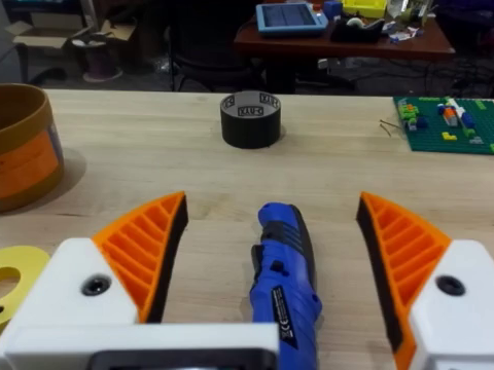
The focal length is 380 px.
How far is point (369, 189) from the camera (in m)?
0.454
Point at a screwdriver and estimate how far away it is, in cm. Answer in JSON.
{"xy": [282, 283], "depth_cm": 29.6}
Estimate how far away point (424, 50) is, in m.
1.170
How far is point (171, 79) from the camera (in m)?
3.007
